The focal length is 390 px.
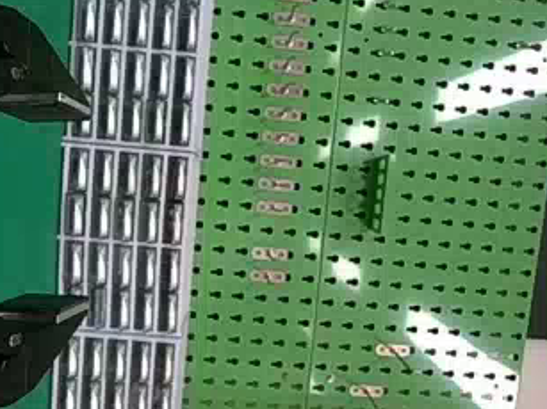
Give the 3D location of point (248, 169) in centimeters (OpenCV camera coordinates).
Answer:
(-5.4, -7.4, 82.2)

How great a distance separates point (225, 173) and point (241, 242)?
15.3cm

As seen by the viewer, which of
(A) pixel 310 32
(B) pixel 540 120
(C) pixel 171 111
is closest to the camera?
(C) pixel 171 111

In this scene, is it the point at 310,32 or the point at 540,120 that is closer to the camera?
the point at 310,32

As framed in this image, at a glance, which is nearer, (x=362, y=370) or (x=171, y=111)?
(x=171, y=111)

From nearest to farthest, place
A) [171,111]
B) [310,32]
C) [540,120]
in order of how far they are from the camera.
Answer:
1. [171,111]
2. [310,32]
3. [540,120]

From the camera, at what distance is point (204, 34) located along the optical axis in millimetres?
696

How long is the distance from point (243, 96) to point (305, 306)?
0.47 m

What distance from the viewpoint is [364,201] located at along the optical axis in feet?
2.78

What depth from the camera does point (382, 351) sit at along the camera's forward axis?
2.857ft

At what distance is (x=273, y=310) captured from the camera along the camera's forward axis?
845mm

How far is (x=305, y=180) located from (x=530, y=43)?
57.3 cm

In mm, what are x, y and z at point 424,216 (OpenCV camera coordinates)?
(332, 26, 861)

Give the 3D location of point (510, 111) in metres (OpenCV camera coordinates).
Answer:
(0.518, -0.205, 0.864)

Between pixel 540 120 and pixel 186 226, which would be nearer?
pixel 186 226

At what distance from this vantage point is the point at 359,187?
0.85 metres

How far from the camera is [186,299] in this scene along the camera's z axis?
2.443 feet

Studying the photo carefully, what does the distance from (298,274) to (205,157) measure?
1.065 ft

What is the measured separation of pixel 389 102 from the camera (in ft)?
2.77

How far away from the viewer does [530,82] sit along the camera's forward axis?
864 millimetres

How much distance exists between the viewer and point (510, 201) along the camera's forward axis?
878mm

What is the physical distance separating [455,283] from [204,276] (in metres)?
0.56

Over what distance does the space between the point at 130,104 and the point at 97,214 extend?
0.20 m
